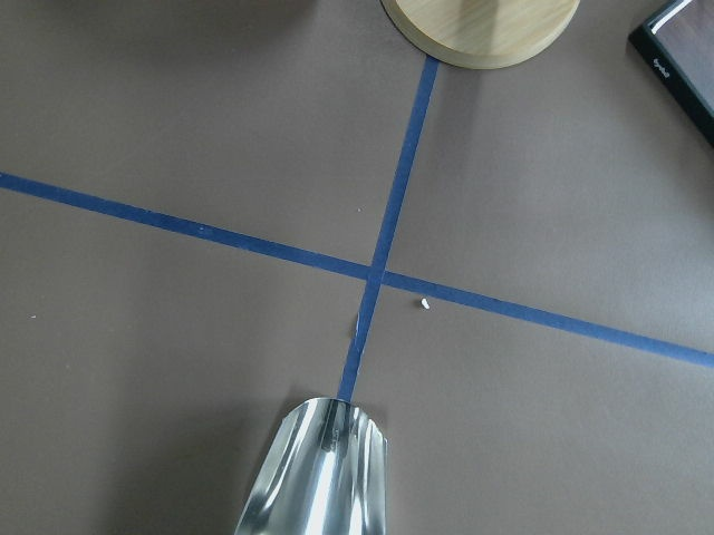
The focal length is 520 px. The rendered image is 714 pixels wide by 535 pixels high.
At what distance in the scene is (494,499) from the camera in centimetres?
36.1

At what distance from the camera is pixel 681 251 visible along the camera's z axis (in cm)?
37.2

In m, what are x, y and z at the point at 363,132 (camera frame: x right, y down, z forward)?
(0.003, -0.093, 0.358)

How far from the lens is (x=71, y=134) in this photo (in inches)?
13.58

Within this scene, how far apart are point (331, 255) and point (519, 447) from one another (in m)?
0.19

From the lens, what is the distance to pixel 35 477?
0.34m

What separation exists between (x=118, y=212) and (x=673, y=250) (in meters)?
0.39

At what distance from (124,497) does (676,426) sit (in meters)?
0.39

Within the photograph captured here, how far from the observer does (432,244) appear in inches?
14.18

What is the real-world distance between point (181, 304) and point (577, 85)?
31.8 centimetres

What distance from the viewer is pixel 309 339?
1.161 ft

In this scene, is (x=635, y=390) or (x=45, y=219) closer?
(x=45, y=219)

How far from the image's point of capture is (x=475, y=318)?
362 millimetres

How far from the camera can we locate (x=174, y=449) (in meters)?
0.35

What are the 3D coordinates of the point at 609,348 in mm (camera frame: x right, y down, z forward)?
(179, 59, 368)

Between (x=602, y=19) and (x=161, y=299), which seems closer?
(x=161, y=299)

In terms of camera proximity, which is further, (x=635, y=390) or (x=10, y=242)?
(x=635, y=390)

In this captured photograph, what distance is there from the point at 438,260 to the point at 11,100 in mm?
307

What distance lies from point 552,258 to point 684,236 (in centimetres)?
9.9

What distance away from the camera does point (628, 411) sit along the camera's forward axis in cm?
36.8

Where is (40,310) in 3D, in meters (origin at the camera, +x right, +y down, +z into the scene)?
(-0.211, 0.030, 0.343)
